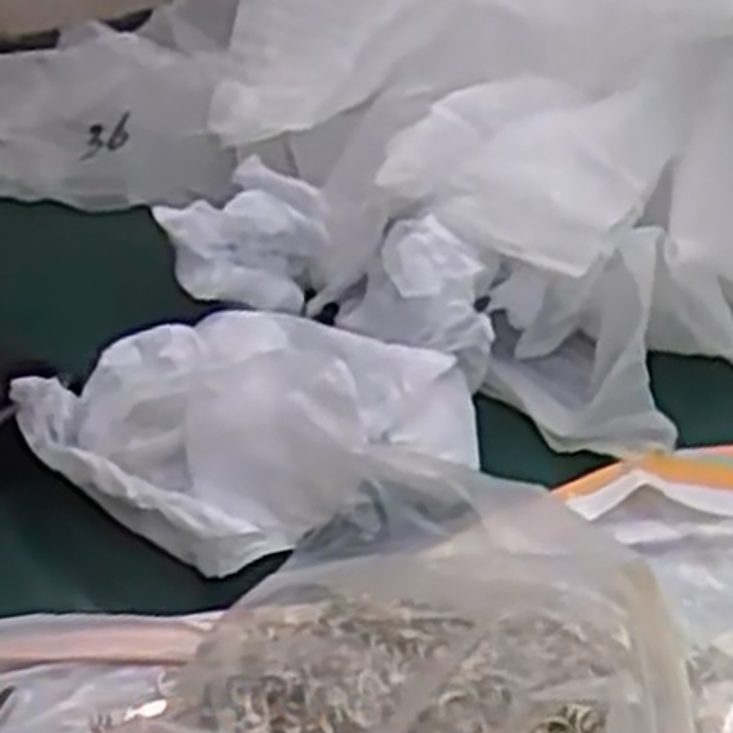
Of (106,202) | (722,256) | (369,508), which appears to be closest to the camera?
(369,508)

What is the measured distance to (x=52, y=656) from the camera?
0.469 metres

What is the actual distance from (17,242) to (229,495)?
0.333m

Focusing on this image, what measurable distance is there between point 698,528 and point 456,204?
170 millimetres

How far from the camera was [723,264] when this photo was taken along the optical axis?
0.606 m

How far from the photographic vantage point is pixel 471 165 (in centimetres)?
59.0

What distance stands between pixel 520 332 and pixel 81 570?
0.239m

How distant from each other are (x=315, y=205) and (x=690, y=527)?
0.773 ft

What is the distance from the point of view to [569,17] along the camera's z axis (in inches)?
23.90

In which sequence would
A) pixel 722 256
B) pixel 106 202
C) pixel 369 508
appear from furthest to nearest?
pixel 106 202
pixel 722 256
pixel 369 508

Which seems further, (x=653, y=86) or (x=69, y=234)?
(x=69, y=234)

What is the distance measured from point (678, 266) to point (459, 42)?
143mm

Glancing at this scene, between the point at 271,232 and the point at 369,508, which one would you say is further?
the point at 271,232

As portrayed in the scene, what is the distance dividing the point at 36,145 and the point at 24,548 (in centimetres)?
35.6

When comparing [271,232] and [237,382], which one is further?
[271,232]

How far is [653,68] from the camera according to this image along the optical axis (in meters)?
0.614

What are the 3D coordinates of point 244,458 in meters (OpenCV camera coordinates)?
(-0.048, 0.036, 0.527)

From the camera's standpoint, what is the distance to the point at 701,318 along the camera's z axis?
0.622 metres

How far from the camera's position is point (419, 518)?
20.52 inches

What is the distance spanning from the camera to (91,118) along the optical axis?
0.804 metres

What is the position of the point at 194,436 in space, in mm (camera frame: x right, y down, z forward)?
(-68, 28, 529)

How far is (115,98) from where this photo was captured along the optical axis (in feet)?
2.648

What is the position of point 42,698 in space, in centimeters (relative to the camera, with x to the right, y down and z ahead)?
(-11.2, 11.5, 45.7)
